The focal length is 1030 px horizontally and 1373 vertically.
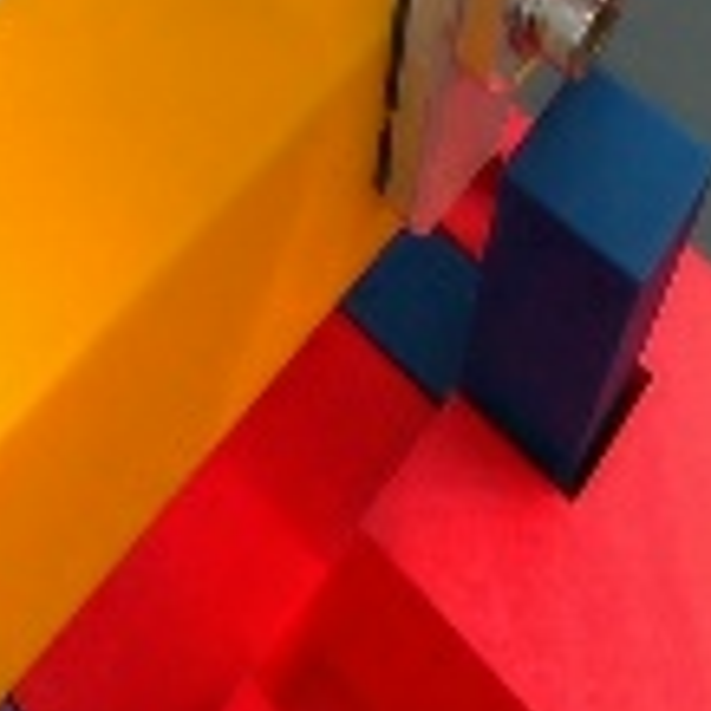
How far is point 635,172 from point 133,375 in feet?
0.38

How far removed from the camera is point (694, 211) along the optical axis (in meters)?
0.20

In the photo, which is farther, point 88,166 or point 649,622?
point 649,622

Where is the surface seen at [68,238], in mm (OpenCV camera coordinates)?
(-30, -9, 103)

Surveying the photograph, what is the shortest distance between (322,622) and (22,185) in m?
0.15

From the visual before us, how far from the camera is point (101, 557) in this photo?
122mm

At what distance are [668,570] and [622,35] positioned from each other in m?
0.19

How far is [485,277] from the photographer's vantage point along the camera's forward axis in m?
0.21

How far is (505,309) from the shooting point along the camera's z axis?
0.21 meters

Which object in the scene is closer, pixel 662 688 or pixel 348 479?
pixel 662 688

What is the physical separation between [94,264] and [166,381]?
0.02 meters

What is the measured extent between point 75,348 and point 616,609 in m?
0.15

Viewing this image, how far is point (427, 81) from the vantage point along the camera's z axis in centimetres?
11.8

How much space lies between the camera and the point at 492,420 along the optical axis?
23.3 centimetres

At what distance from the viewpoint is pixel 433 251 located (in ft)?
0.86

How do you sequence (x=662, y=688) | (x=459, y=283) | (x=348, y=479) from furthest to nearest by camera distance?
(x=459, y=283) > (x=348, y=479) > (x=662, y=688)

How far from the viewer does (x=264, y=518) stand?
0.754 feet

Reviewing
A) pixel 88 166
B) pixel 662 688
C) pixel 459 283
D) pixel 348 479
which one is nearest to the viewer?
pixel 88 166

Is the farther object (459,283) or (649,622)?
(459,283)

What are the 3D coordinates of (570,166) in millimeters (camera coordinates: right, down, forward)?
(39, -26, 192)

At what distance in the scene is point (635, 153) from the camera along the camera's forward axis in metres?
0.19

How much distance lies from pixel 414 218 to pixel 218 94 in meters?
0.03

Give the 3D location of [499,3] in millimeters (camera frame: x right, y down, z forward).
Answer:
(15, -28, 108)
